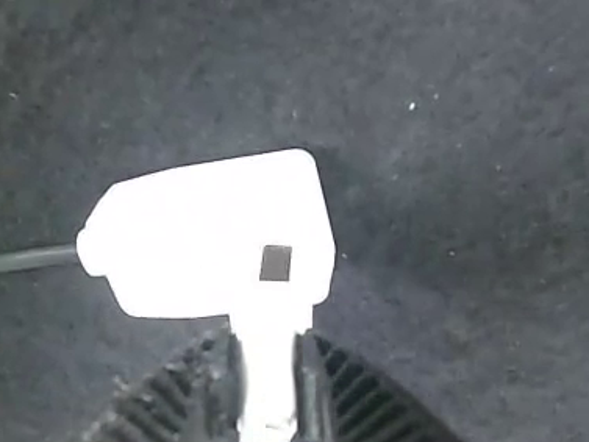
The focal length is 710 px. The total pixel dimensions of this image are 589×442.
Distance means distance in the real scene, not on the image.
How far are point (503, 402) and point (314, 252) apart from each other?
0.272ft

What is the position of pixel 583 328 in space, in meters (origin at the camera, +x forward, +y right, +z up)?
(0.172, 0.071, -0.026)

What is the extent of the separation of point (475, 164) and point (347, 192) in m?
0.028

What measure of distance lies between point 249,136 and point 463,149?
46 millimetres

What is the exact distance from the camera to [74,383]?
0.640 feet

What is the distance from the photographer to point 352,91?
0.148 meters

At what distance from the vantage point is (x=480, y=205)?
15.8cm

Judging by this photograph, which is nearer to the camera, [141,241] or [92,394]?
[141,241]

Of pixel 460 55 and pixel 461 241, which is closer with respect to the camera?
pixel 460 55

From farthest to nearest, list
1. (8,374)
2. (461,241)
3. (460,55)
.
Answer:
(8,374)
(461,241)
(460,55)

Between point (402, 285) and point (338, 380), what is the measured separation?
2.39 inches

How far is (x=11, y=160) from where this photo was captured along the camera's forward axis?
0.162 metres

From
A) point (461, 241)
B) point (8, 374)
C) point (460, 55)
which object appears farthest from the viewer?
point (8, 374)

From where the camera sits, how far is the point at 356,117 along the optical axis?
15.0cm

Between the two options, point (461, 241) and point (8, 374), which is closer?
point (461, 241)

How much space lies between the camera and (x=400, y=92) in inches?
5.78

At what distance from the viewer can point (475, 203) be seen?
15.8cm

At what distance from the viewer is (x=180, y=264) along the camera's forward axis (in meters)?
0.147

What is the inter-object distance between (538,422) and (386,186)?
8.2cm

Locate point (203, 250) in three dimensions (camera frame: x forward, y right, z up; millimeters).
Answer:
(144, -18, -6)

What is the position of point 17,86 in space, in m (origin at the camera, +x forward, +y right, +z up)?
(0.153, -0.058, 0.028)

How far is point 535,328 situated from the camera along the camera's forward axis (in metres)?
0.173

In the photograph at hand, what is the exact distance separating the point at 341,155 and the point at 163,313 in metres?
0.053
